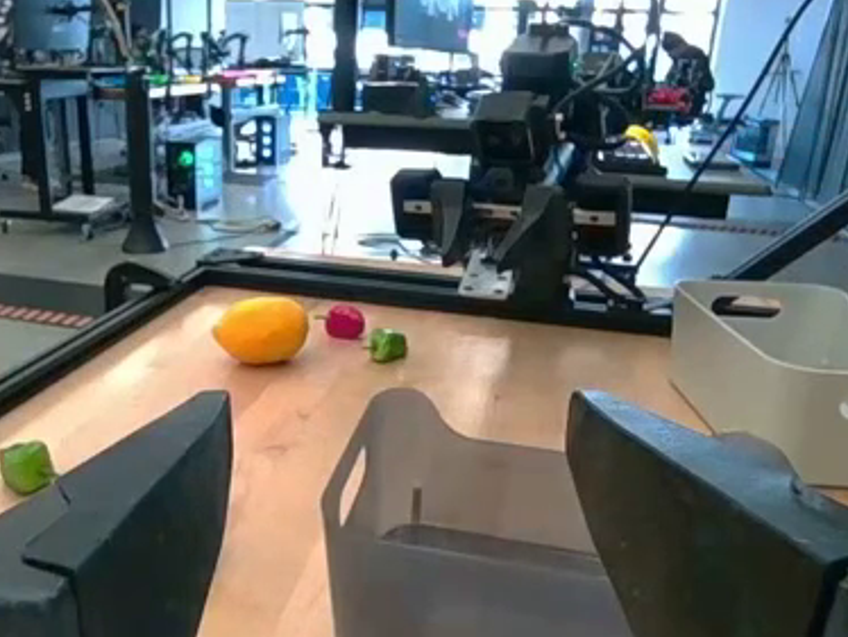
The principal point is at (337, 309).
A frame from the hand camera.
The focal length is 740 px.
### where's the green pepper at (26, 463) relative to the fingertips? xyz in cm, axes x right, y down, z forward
(-19.2, 7.1, 31.8)

